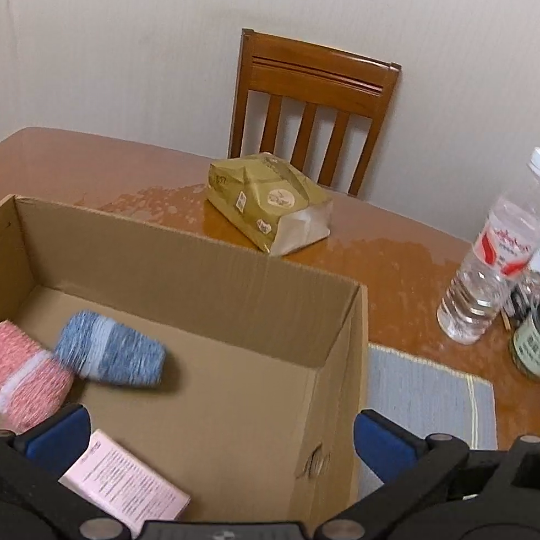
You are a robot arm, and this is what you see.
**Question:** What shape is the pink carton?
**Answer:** The pink carton is rectangular.

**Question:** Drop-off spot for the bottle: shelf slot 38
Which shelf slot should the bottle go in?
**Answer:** The bottle should go in shelf slot 38.

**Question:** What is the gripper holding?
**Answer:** Nothing

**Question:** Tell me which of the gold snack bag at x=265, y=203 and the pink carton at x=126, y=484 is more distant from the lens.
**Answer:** The gold snack bag

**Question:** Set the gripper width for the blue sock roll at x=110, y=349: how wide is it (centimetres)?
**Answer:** 4.6 centimeters

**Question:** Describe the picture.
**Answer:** A gripper is over an open cardboard box holding a blue bundle, a pink bundle and a pink carton, on a wooden table with a yellowish bag, a clear bottle and a chair behind it.

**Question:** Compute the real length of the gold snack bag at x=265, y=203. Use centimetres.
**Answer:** 14.0 centimeters

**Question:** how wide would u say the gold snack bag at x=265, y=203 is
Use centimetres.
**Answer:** 9.5 centimeters

